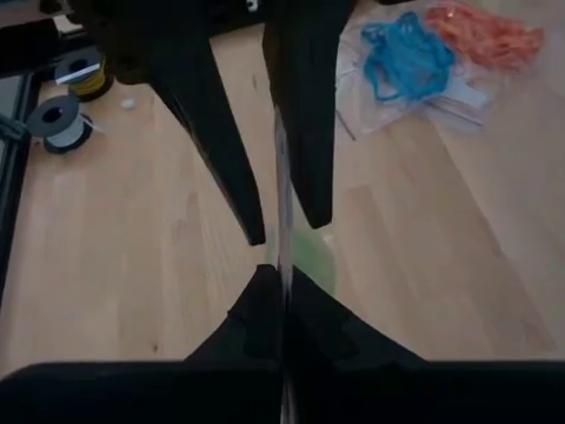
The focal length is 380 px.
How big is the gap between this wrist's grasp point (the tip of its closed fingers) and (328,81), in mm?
56

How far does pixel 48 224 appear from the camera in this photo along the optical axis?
401mm

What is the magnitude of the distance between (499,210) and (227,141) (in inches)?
13.05

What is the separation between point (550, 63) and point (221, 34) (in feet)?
1.287

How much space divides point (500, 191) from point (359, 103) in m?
0.168

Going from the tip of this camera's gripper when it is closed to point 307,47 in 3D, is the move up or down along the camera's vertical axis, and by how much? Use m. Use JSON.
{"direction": "up", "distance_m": 0.063}

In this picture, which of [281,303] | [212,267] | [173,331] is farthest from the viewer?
[212,267]

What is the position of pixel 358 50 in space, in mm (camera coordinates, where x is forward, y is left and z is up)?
(473, -91, 197)

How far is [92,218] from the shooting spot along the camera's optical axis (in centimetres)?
39.9

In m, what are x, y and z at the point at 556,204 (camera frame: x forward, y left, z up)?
(0.355, -0.240, 0.007)

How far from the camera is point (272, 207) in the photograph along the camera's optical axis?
380 millimetres

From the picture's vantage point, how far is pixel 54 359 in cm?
32.7

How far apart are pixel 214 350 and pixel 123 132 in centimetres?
45.5

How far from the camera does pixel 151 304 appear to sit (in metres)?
0.344

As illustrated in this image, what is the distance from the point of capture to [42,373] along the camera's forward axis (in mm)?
33

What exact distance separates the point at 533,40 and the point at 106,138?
0.492 m

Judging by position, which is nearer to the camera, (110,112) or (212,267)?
(212,267)

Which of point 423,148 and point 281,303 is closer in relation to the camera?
point 281,303

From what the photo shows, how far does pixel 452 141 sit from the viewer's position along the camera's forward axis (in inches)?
15.69

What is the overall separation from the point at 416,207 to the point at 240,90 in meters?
0.250

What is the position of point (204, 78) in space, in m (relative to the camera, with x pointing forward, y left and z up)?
(0.096, 0.020, 0.034)

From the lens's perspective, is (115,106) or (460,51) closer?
(460,51)

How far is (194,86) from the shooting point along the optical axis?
0.313 feet

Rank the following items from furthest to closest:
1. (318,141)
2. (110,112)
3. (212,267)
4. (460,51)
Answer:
1. (110,112)
2. (460,51)
3. (212,267)
4. (318,141)

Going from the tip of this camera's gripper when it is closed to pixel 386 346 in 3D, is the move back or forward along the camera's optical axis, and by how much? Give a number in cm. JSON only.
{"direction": "back", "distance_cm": 4.6}

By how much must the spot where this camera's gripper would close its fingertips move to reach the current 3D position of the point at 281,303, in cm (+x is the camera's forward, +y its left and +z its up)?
(-2.9, 0.1, 0.1)

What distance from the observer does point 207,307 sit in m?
0.338
